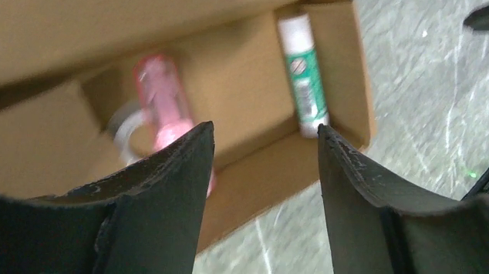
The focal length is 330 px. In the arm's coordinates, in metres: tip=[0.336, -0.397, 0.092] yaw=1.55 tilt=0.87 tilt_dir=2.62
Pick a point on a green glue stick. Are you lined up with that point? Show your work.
Green glue stick: at (295, 28)
Going straight down, the gripper lands at: (215, 104)
Gap right in the image ≈ 0.045 m
Gap up in the image ≈ 0.048 m
Image right, in the arm's axes = (cos(yaw), sin(yaw)) = (cos(1.55), sin(1.55)) = (0.021, 1.000)
Image up, in the arm's axes = (-sin(yaw), cos(yaw)) = (-1.000, 0.021)
Move = gap right × image right + gap up × image up = 0.045 × (0.021, 1.000) + 0.048 × (-1.000, 0.021) = (-0.047, 0.046) m
Target = tip + move = (0.336, -0.397) + (-0.047, 0.046) = (0.289, -0.351) m
Distance to move = √((-0.047)² + 0.046²) = 0.066 m
Lined up (within 0.02 m)? 0.066 ≥ 0.02, so no
